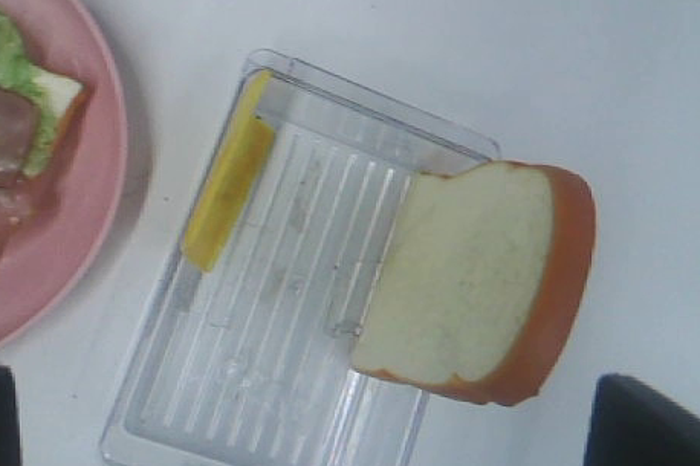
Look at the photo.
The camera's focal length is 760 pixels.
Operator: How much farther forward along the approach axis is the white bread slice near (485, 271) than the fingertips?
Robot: ~17.1 cm
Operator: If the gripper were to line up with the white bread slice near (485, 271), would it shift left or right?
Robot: right
